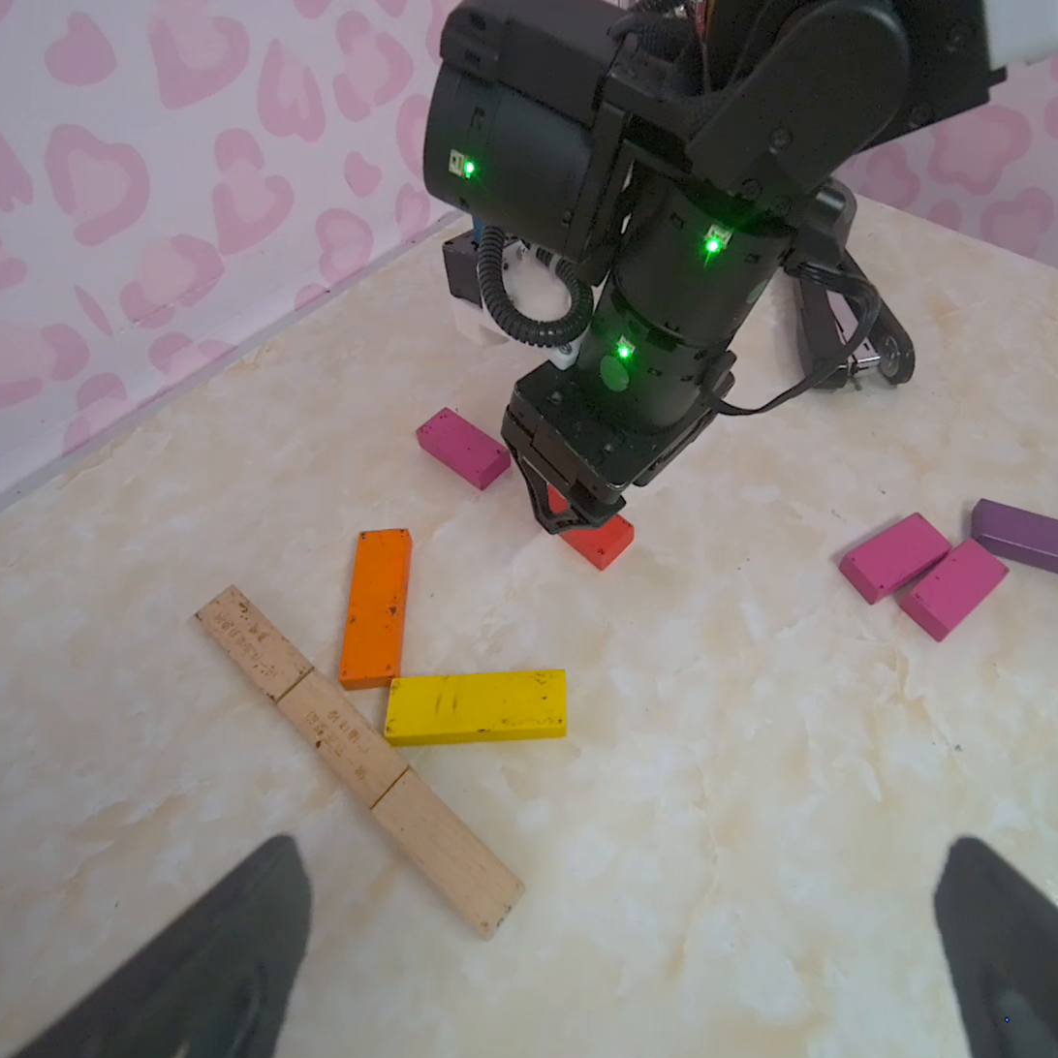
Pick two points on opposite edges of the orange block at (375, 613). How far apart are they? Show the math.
True span: about 8.8 cm
Edge pixels: (368, 688), (384, 530)
Apparent span = sqrt((384 - 368)^2 + (688 - 530)^2) = 159 px
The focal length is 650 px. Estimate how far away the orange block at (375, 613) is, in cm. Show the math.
Depth = focal length * true span / apparent span = 650 * 8.8 / 159 = 36.0 cm
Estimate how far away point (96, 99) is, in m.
0.40
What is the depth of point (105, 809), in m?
0.32
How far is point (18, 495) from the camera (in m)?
0.43
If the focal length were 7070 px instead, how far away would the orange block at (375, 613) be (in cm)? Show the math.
Depth = focal length * true span / apparent span = 7070 * 8.8 / 159 = 391.3 cm
